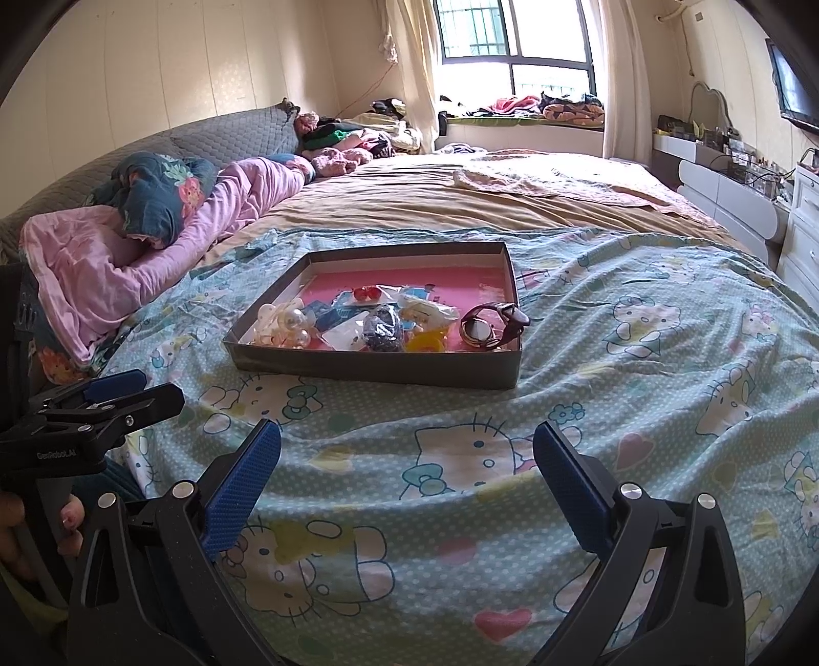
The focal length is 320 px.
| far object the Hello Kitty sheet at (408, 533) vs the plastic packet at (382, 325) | The plastic packet. |
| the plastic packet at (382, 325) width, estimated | 1.4 inches. |
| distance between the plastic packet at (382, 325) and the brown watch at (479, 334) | 3.6 inches. |
